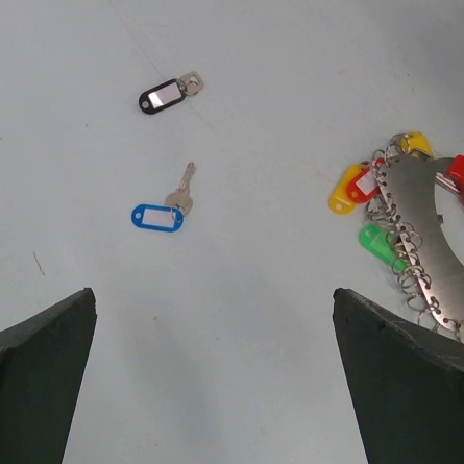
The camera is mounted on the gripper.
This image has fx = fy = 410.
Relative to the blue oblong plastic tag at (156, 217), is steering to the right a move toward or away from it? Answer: Away from
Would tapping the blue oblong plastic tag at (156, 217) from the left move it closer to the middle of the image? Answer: Yes
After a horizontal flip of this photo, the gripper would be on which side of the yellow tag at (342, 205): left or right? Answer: Right
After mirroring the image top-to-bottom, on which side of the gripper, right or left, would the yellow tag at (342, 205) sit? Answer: Right
